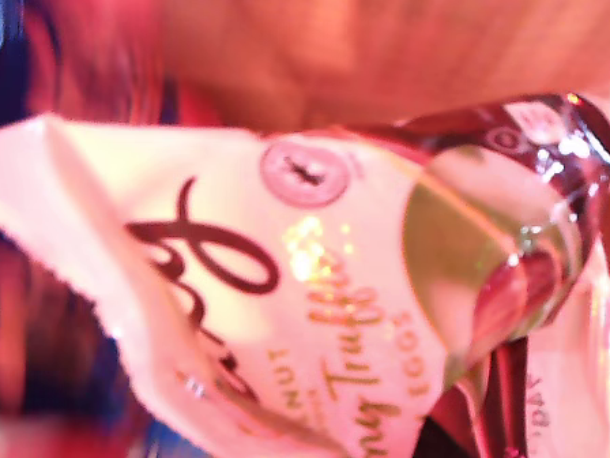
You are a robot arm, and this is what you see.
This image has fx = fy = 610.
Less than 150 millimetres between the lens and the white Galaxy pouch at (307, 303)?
Yes
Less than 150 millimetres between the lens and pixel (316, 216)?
Yes
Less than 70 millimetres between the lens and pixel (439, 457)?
No
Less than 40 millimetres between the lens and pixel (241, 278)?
No
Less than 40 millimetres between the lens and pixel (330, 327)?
No
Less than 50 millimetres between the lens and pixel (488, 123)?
No
